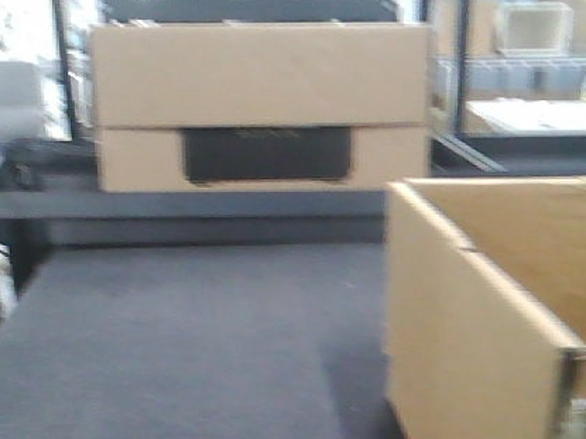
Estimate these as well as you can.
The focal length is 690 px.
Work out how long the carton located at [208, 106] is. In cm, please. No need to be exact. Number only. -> 50
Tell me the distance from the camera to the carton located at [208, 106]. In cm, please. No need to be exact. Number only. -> 102
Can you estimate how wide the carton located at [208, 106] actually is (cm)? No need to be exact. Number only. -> 23
